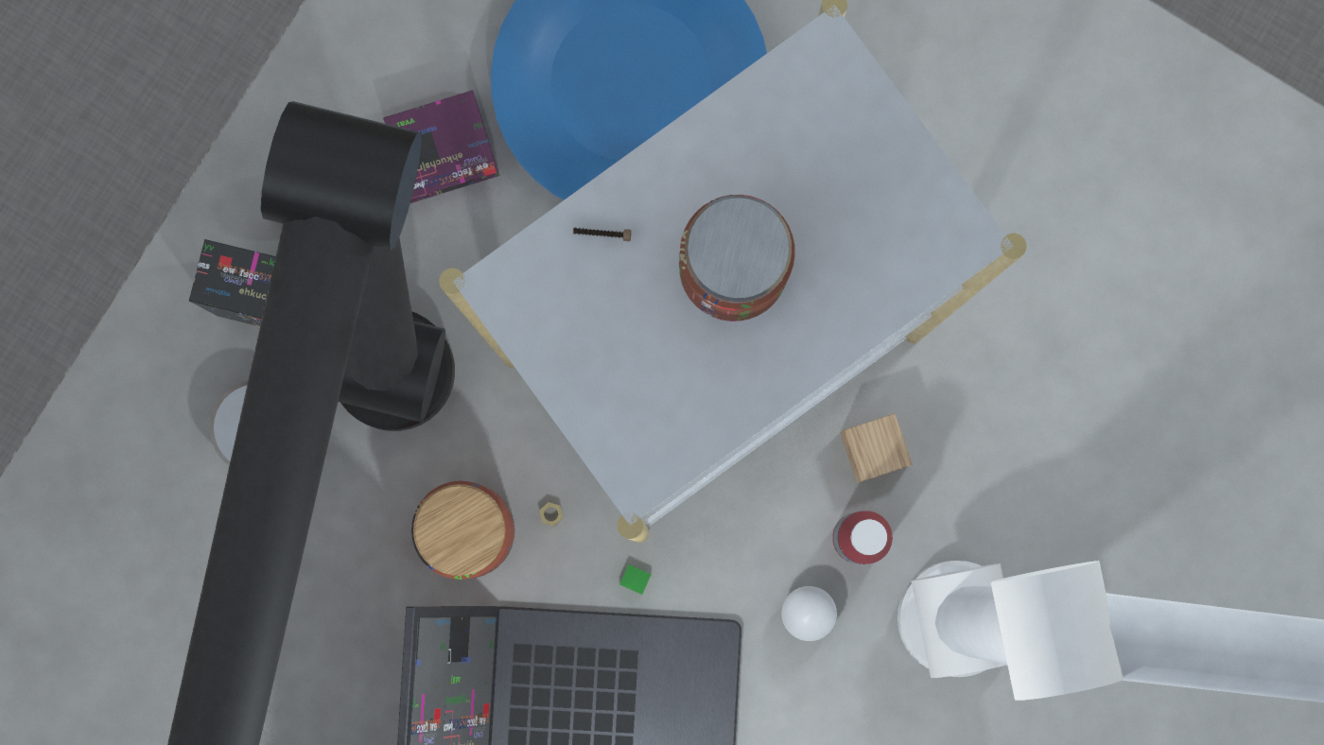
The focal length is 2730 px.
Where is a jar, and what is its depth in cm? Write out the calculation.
Location: (462, 529)
Opposite edges: (411, 530), (513, 530)
Size in pixels = 513 - 411 = 102 px
True size ≈ 8.9 cm
Distance = focal length × true size / size in pixels = 2730 × 8.9 / 102 = 238.2 cm
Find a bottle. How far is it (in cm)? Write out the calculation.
Location: (862, 537)
Opposite edges: (862, 511), (862, 563)
Size in pixels = 563 - 511 = 52 px
True size ≈ 4.5 cm
Distance = focal length × true size / size in pixels = 2730 × 4.5 / 52 = 236.2 cm
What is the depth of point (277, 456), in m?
1.874
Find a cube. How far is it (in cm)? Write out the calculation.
Location: (876, 448)
Opposite edges: (848, 457), (903, 439)
Size in pixels = √((903 - 848)² + (457 - 439)²) = 58 px
True size ≈ 5.1 cm
Distance = focal length × true size / size in pixels = 2730 × 5.1 / 58 = 240.1 cm
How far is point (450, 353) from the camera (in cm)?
243.2
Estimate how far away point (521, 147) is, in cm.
245.5
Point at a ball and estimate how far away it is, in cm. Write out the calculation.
Location: (809, 614)
Opposite edges: (782, 613), (836, 613)
Size in pixels = 836 - 782 = 54 px
True size ≈ 4.7 cm
Distance = focal length × true size / size in pixels = 2730 × 4.7 / 54 = 237.6 cm
